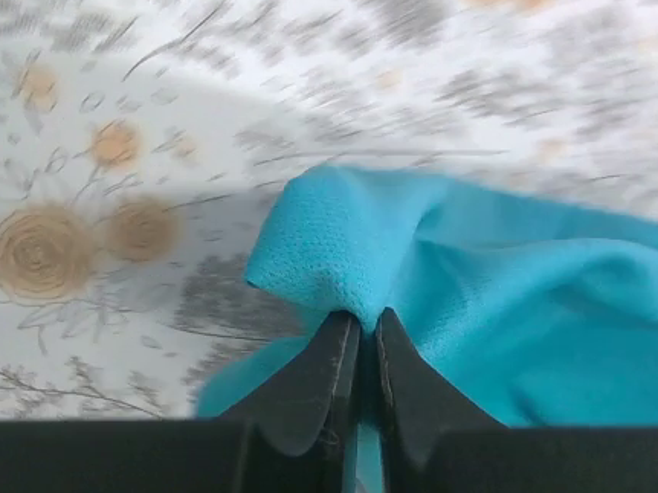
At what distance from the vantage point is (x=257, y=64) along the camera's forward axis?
294 millimetres

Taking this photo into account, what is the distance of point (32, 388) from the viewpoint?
0.841 feet

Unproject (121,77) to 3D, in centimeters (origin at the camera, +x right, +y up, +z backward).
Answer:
(-9.0, 7.4, -26.7)

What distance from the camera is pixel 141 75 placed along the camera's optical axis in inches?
10.67

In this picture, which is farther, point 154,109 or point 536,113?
point 536,113

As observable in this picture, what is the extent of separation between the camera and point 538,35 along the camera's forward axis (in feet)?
1.236

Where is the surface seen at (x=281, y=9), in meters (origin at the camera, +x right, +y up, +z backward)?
(-0.023, 0.118, -0.299)

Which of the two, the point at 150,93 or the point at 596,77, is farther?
the point at 596,77

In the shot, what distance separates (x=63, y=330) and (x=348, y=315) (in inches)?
6.85

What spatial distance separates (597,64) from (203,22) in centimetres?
27.4

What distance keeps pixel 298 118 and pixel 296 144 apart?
0.043 ft

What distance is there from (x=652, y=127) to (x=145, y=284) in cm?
37.6

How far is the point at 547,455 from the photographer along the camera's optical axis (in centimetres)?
3.1

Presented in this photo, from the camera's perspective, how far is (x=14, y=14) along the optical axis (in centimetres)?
24.9

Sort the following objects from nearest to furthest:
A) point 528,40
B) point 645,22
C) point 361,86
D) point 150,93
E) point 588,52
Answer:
1. point 150,93
2. point 361,86
3. point 528,40
4. point 588,52
5. point 645,22

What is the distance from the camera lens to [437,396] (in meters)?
0.086

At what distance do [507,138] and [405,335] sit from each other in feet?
0.924

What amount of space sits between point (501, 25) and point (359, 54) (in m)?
0.106

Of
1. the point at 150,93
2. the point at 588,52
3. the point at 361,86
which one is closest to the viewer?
the point at 150,93

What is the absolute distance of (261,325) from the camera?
300 millimetres

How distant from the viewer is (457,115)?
1.147ft

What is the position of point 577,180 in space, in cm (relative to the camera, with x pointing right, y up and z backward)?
(17.0, 4.5, -39.7)

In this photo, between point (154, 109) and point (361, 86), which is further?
point (361, 86)
